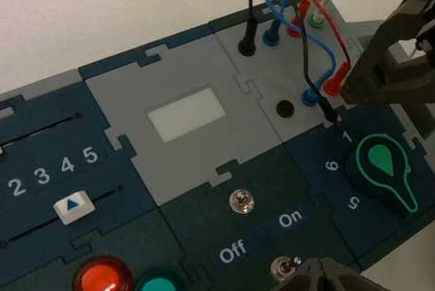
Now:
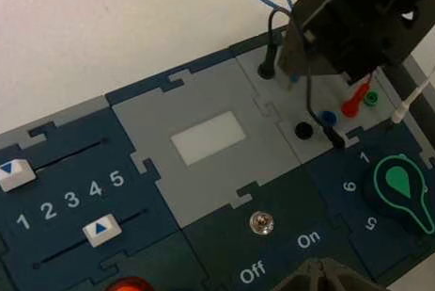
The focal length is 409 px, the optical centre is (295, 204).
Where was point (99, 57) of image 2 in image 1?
[73, 35]
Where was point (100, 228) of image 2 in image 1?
[71, 204]
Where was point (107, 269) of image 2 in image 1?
[79, 248]
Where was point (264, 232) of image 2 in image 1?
[244, 210]
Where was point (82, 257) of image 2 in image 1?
[52, 235]
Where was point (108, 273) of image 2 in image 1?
[80, 252]
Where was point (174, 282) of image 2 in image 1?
[150, 261]
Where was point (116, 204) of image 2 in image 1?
[90, 181]
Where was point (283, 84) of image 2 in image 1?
[264, 61]
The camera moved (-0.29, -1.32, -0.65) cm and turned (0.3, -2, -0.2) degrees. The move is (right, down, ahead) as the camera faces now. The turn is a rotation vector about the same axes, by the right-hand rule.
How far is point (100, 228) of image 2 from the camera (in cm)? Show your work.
Same point in image 1: (71, 204)
Lens distortion: small
With the camera's turn undone = (71, 204) rotated by (-0.3, 2, 0.2) degrees = (89, 205)
Parallax in y = 205 - 228 = -23 px
Pixels from centre = 205 - 204 = 1 px
Depth = (focal length * move down - pixels from centre * move ahead) / parallax = (409 * (-1.32) - 1 * (-0.65)) / (-23) = (-539.88 - (-0.65)) / (-23) = -539.23 / (-23) = 23.4 cm
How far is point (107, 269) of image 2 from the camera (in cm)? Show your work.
Same point in image 1: (79, 248)
Lens distortion: small
With the camera's turn undone = (79, 248) rotated by (-0.3, 2, 0.2) degrees = (97, 249)
Parallax in y = 249 - 269 = -20 px
Pixels from centre = 249 - 204 = 45 px
Depth = (focal length * move down - pixels from centre * move ahead) / parallax = (409 * (-1.32) - 45 * (-0.65)) / (-20) = (-539.88 - (-29.25)) / (-20) = -510.63 / (-20) = 25.5 cm
